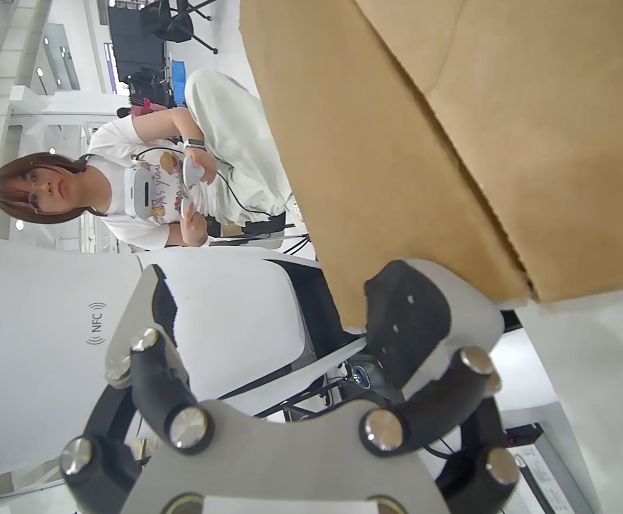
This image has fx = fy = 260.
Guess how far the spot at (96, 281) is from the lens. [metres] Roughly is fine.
0.23 m

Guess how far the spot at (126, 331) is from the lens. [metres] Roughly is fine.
0.08 m

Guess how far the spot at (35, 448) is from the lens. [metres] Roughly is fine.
0.19 m

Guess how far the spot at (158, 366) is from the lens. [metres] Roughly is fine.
0.07 m

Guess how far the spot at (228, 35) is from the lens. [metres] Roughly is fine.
2.15 m

